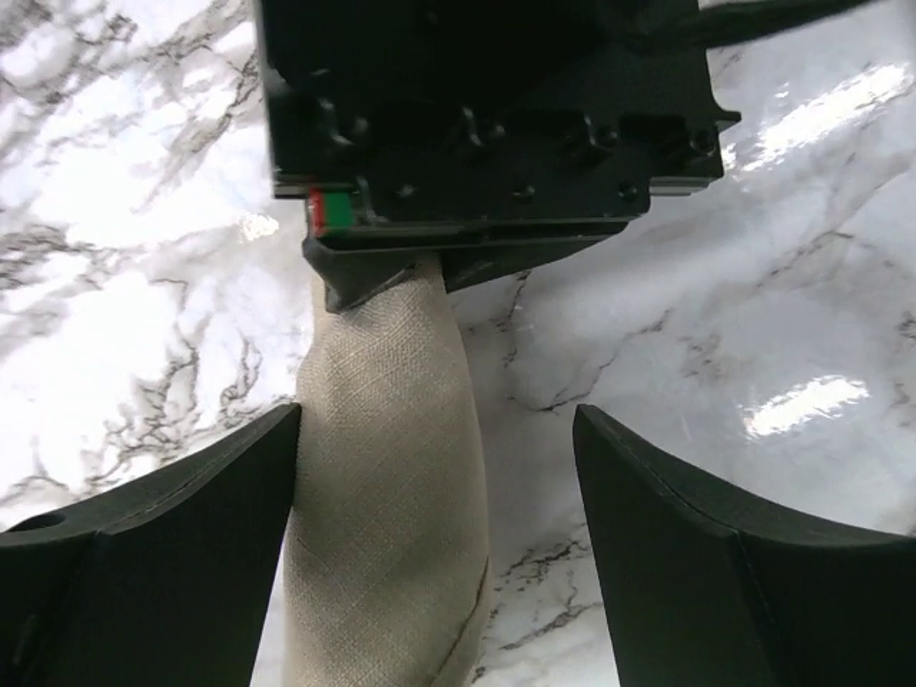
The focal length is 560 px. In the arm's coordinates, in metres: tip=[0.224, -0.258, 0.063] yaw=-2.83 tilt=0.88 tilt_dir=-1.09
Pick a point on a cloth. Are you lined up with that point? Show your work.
Cloth: pixel (387, 561)
Where the gripper would land if lowered straight down: (437, 420)
Error right in the picture ≈ -0.010 m
Error up in the picture ≈ -0.034 m
Picture right, in the arm's axes = (cos(yaw), sin(yaw)) = (cos(-2.83), sin(-2.83)) = (-0.952, -0.307)
Picture up, in the arm's axes = (-sin(yaw), cos(yaw)) = (0.307, -0.952)
Move = error right × picture right + error up × picture up = -0.010 × (-0.952, -0.307) + (-0.034) × (0.307, -0.952) = (-0.001, 0.035) m
Goal = tip + move = (0.224, -0.258) + (-0.001, 0.035) = (0.223, -0.223) m
Distance to move = √((-0.001)² + 0.035²) = 0.035 m
Lined up (within 0.02 m)? 0.035 ≥ 0.02, so no
